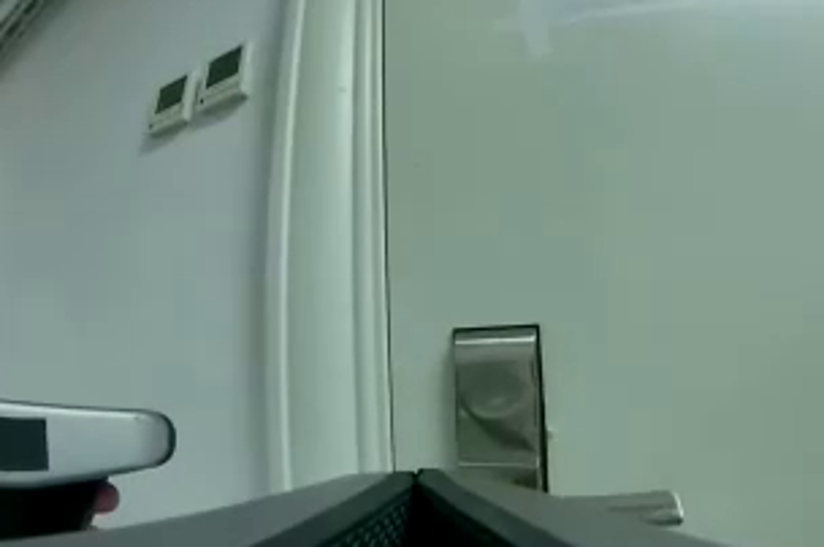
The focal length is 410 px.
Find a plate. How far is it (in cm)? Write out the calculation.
Position in the image: (500, 394)
Edges: (452, 411), (544, 408)
Span in pixels = √((544 − 452)² + (411 − 408)²) = 92 px
Actual span ≈ 7.1 cm
Depth = focal length × actual span ÷ span in pixels = 410 × 7.1 ÷ 92 = 31.6 cm
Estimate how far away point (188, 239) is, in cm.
46.5
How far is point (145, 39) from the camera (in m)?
0.61
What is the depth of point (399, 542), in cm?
9.7
